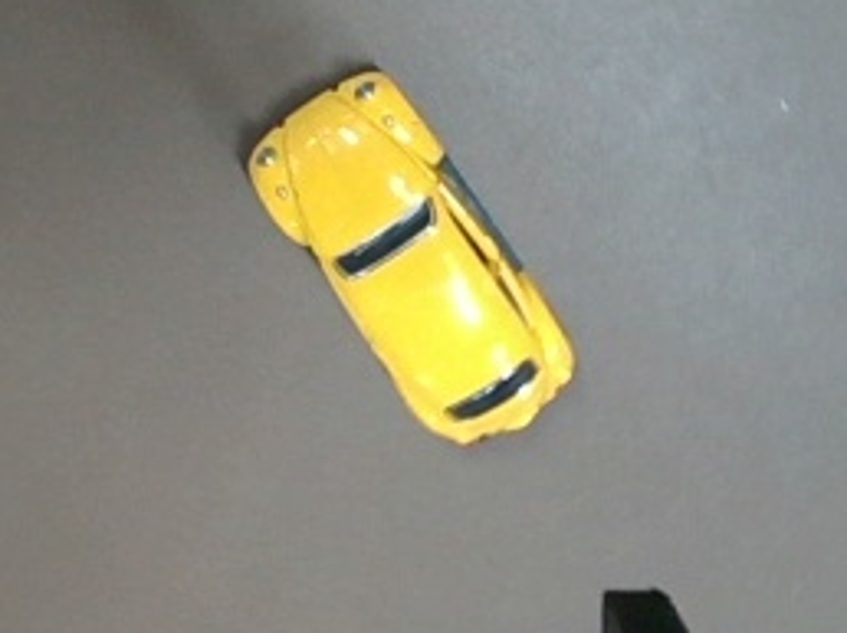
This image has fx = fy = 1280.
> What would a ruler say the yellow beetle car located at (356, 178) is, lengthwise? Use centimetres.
10.0 cm
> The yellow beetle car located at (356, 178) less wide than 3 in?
yes
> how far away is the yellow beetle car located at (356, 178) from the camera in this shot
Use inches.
11.9 in
